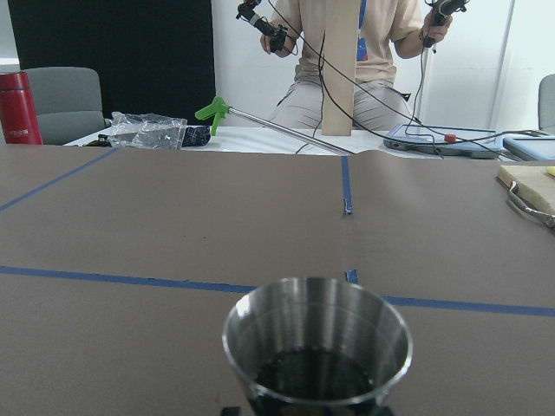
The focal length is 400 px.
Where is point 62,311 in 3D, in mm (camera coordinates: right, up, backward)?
(-160, -75, -298)

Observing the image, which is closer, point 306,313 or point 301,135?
point 306,313

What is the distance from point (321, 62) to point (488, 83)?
65.05 inches

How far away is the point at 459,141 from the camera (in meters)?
1.037

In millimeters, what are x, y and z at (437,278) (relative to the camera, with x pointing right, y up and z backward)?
(133, -57, -337)

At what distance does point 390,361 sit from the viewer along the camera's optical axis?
0.114 metres

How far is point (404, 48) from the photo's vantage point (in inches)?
61.79

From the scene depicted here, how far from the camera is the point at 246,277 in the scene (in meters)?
0.340

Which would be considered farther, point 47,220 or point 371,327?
point 47,220

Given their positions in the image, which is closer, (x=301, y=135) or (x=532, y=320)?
(x=532, y=320)

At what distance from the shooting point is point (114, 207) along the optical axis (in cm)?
47.7

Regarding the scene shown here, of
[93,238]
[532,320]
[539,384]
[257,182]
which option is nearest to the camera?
[539,384]

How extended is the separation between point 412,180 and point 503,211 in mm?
127

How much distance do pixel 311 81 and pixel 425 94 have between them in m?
1.146

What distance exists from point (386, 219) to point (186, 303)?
0.241m

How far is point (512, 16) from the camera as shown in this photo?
223.8cm

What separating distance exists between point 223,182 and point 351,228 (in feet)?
0.687

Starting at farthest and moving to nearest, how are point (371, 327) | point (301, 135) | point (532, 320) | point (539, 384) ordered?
point (301, 135), point (532, 320), point (539, 384), point (371, 327)

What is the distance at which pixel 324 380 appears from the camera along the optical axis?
0.134 m

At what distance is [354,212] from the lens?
461 millimetres

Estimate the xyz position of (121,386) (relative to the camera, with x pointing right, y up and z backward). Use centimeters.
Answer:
(-9.1, -10.3, -23.4)

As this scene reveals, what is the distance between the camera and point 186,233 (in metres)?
0.414

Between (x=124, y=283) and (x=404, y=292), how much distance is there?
0.742 feet
